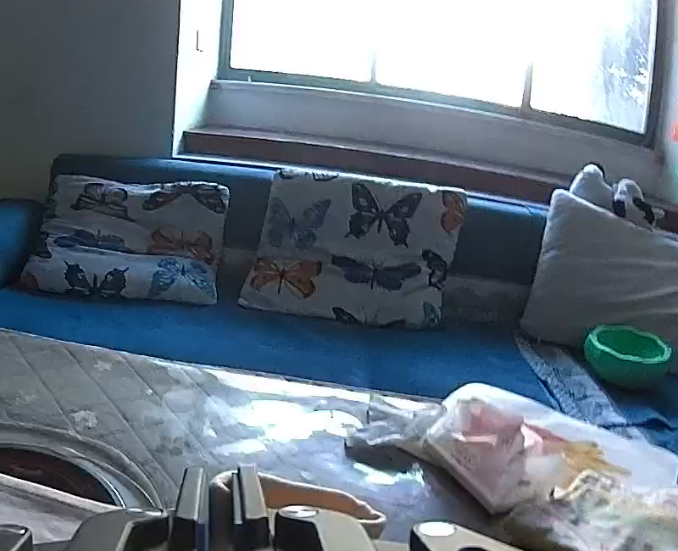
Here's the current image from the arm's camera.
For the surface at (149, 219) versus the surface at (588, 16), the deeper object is the surface at (588, 16).
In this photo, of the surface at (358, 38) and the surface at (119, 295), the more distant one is the surface at (358, 38).
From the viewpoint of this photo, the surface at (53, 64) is 204 centimetres away.
